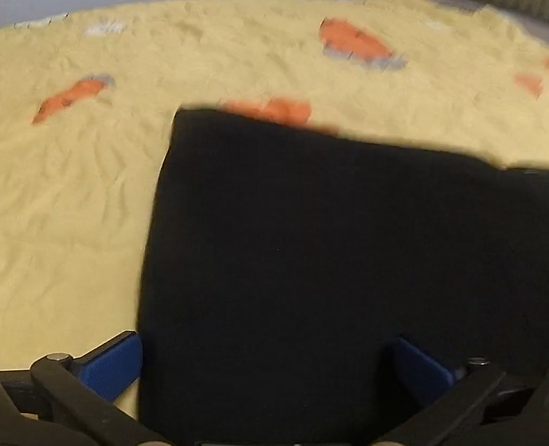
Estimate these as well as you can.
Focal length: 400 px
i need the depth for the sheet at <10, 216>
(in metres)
0.202 metres

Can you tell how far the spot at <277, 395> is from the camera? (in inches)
5.1 inches

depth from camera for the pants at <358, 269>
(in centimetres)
16.7 centimetres

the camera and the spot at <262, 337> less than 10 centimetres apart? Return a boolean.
False

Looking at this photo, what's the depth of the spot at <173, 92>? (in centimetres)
32.0 centimetres

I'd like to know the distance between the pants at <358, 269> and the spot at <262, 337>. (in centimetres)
5.1 centimetres

